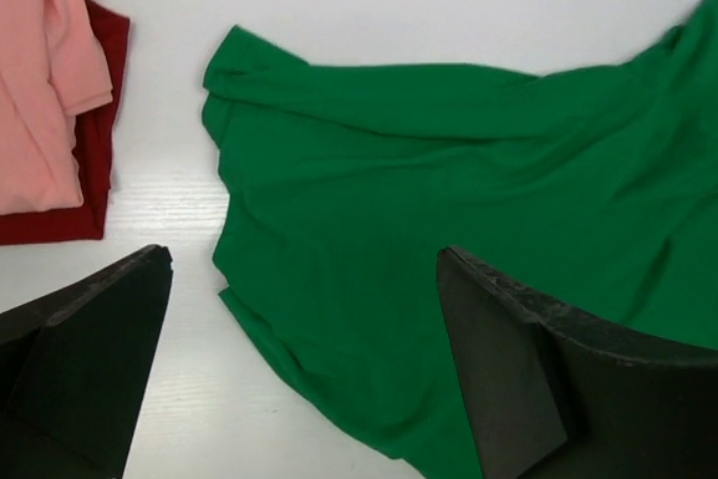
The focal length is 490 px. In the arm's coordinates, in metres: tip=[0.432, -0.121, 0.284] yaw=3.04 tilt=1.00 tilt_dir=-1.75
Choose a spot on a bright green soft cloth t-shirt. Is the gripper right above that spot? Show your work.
Bright green soft cloth t-shirt: at (573, 178)
Spot straight below the gripper: (282, 252)
Offset right in the image ≈ 0.254 m
Offset up in the image ≈ 0.062 m
Image right, in the arm's axes = (cos(yaw), sin(yaw)) = (cos(3.04), sin(3.04)) = (-0.995, 0.101)
Image up, in the arm's axes = (-sin(yaw), cos(yaw)) = (-0.101, -0.995)
Move = offset right × image right + offset up × image up = 0.254 × (-0.995, 0.101) + 0.062 × (-0.101, -0.995) = (-0.259, -0.036) m
Target = tip + move = (0.432, -0.121) + (-0.259, -0.036) = (0.173, -0.157) m
Length of the move = √((-0.259)² + (-0.036)²) = 0.261 m
Lined up (within 0.02 m)? 0.261 ≥ 0.02, so no
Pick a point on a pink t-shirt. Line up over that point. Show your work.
Pink t-shirt: at (14, 64)
Spot straight below the gripper: (282, 252)
Offset right in the image ≈ -0.193 m
Offset up in the image ≈ 0.135 m
Image right, in the arm's axes = (cos(yaw), sin(yaw)) = (cos(3.04), sin(3.04)) = (-0.995, 0.101)
Image up, in the arm's axes = (-sin(yaw), cos(yaw)) = (-0.101, -0.995)
Move = offset right × image right + offset up × image up = -0.193 × (-0.995, 0.101) + 0.135 × (-0.101, -0.995) = (0.178, -0.154) m
Target = tip + move = (0.432, -0.121) + (0.178, -0.154) = (0.610, -0.275) m
Length of the move = √(0.178² + (-0.154)²) = 0.235 m
Lined up to begin with (within 0.02 m)? 0.235 ≥ 0.02, so no
